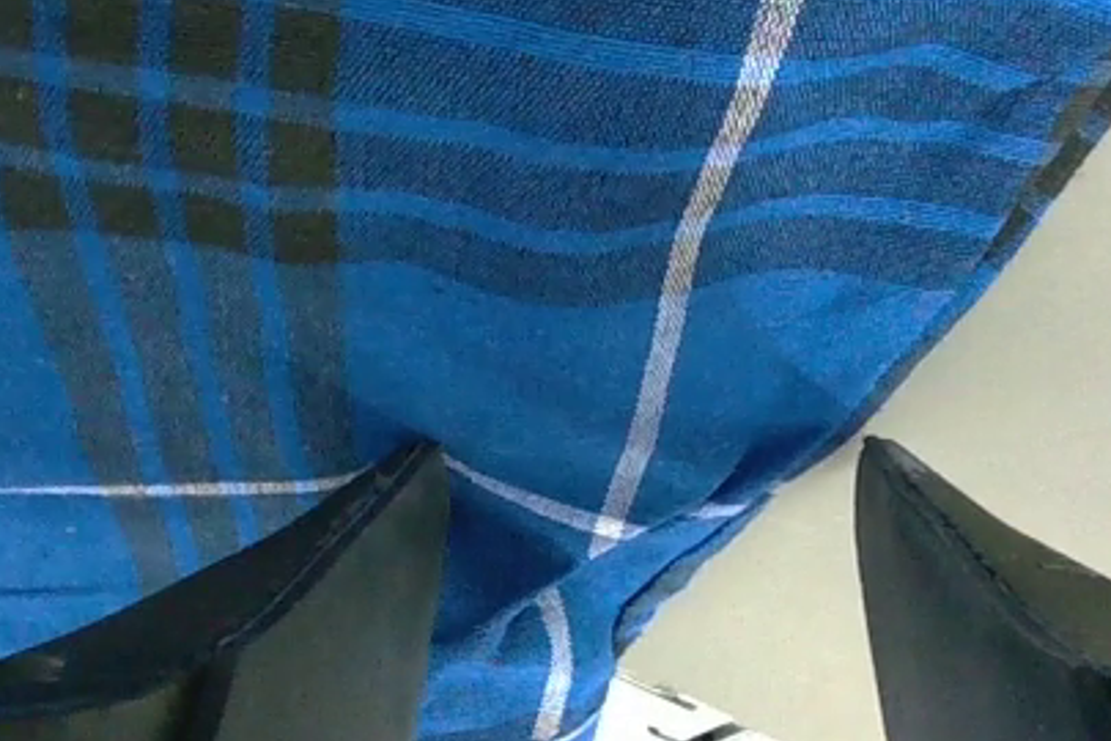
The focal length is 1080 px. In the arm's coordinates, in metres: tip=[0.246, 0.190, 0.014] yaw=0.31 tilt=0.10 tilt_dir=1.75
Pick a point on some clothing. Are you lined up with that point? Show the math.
Clothing: pixel (286, 75)
Where the gripper would land: (646, 469)
Offset right in the image ≈ -0.032 m
Offset up in the image ≈ 0.066 m
Image right, in the arm's axes = (cos(yaw), sin(yaw)) = (cos(0.31), sin(0.31)) = (0.952, 0.305)
Image up, in the arm's axes = (-sin(yaw), cos(yaw)) = (-0.305, 0.952)
Move = offset right × image right + offset up × image up = -0.032 × (0.952, 0.305) + 0.066 × (-0.305, 0.952) = (-0.051, 0.053) m
Goal = tip + move = (0.246, 0.190) + (-0.051, 0.053) = (0.195, 0.243) m
Length of the move = √((-0.051)² + 0.053²) = 0.074 m
Lined up (within 0.02 m)? 0.074 ≥ 0.02, so no
